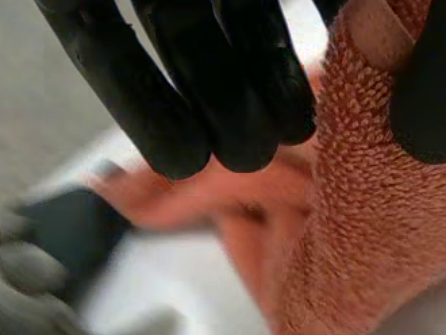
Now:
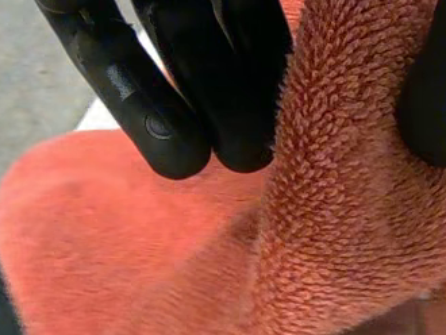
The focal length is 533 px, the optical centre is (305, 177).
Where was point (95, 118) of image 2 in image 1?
hidden
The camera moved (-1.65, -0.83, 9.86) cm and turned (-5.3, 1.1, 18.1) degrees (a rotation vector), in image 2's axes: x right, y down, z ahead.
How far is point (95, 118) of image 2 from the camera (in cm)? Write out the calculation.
Same point in image 1: hidden, so can't triangulate
Depth ~ 47.5 cm
